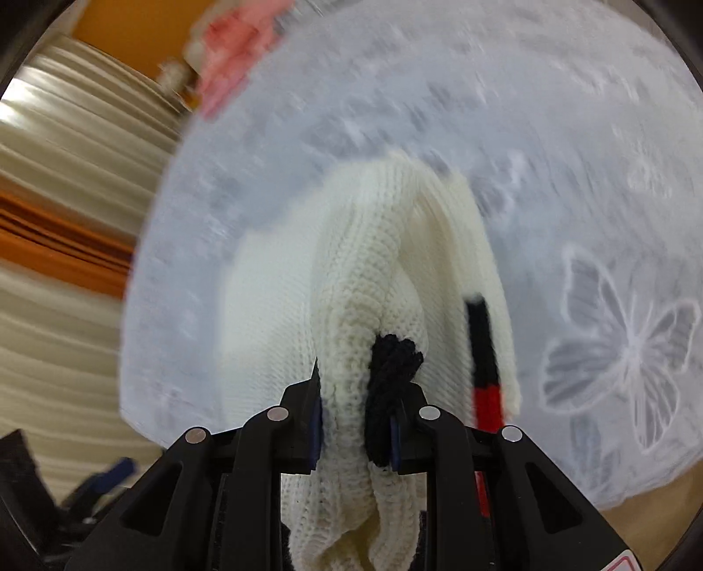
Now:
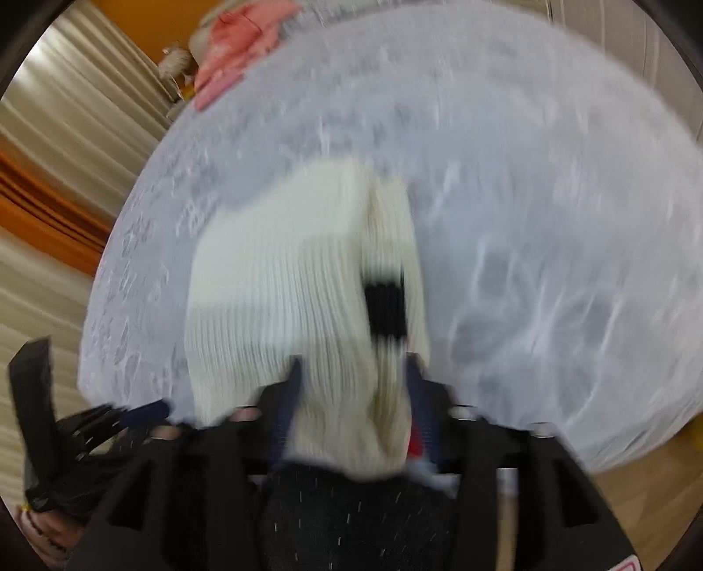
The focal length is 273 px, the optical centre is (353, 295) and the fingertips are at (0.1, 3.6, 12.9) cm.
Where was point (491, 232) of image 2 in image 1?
[574, 235]
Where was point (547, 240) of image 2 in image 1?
[633, 242]
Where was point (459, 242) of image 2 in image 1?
[541, 251]
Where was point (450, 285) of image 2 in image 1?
[537, 307]
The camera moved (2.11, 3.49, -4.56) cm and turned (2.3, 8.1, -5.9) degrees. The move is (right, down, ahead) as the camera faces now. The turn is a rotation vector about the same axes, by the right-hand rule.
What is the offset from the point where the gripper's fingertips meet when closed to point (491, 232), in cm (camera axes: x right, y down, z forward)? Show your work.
Same point in image 1: (574, 235)
Lens distortion: significant, but it mostly cancels in the depth
Without the rotation = (574, 235) rotated by (-2.3, -8.1, 5.9) degrees = (519, 270)
Shift in y = 270 - 232 = 38 px
Pixels from centre = 270 - 295 = -25 px
Depth = (focal length * move down - pixels from centre * move ahead) / shift = (273 * 3.49 - (-25) * (-4.56)) / 38 = (952.77 - 114) / 38 = 838.77 / 38 = 22.1 cm
Right of the camera: about 12.5 cm
Down from the camera: about -5.7 cm
Offset = (right, down, depth) - fingertips = (12.5, -5.7, 22.1) - (0.1, 3.6, 12.9) = (12.4, -9.3, 9.2) cm
Between the fingers? no
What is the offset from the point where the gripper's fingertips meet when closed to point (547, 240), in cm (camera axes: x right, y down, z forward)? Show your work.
Same point in image 1: (633, 242)
Lens distortion: too large to triangulate
Depth by eye: about 19.3 cm
Right of the camera: about 17.2 cm
Down from the camera: about -4.8 cm
Offset = (right, down, depth) - fingertips = (17.2, -4.8, 19.3) - (0.1, 3.6, 12.9) = (17.1, -8.4, 6.4) cm
Between the fingers? no
